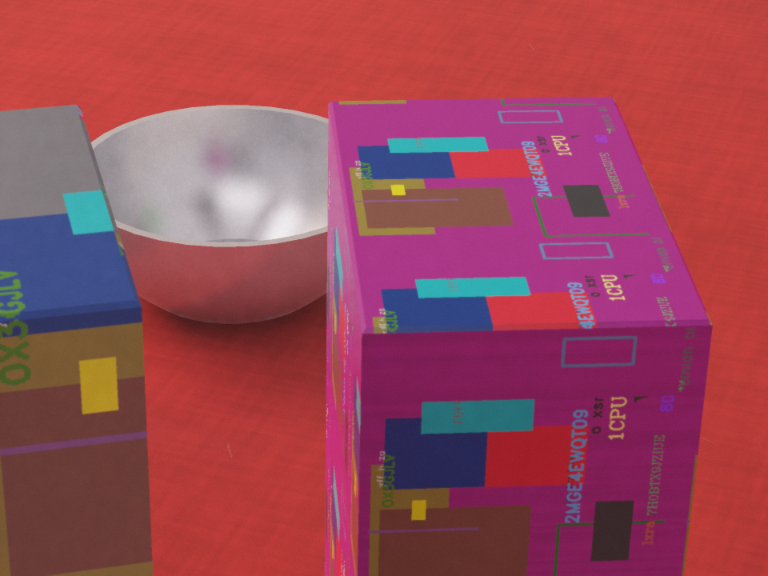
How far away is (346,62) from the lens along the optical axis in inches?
34.91

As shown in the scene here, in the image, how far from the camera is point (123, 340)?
0.29 metres

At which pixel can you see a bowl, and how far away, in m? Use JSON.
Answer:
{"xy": [222, 200], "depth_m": 0.739}

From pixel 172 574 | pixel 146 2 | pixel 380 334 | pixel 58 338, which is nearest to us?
pixel 58 338

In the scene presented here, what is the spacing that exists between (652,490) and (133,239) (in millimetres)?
298

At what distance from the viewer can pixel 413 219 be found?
40.4 centimetres

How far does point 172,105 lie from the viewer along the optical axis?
84.5 cm

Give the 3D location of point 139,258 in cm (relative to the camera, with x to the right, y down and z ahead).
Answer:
(-7.7, -0.9, 65.7)

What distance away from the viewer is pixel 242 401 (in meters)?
0.65

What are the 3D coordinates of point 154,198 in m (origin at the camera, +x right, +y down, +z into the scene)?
(-0.080, -0.032, 0.730)

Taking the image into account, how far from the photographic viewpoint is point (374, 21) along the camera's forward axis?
0.93 m

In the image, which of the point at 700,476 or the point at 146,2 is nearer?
the point at 700,476

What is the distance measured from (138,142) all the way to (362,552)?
1.172 feet

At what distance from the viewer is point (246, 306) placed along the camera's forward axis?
66.6 cm

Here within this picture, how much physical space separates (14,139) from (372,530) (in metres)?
0.10

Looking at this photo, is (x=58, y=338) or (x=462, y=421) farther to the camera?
(x=462, y=421)

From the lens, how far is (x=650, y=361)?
0.38 meters

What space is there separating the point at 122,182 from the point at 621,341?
375 millimetres
